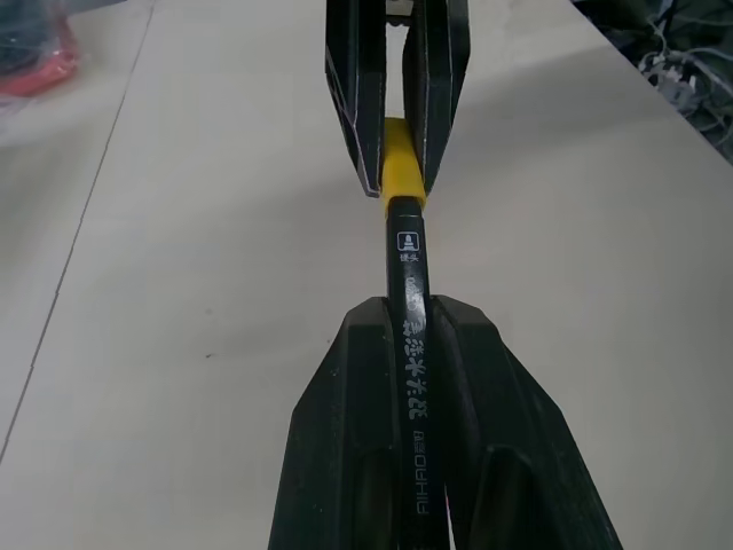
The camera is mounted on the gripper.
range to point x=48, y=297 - 270 millimetres.
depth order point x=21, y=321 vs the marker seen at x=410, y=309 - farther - Point x=21, y=321.
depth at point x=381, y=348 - 72 millimetres.
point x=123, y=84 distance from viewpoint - 417 millimetres.
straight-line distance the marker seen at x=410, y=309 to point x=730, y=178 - 235 millimetres.
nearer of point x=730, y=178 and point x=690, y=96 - Point x=730, y=178.
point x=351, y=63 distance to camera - 116 millimetres.
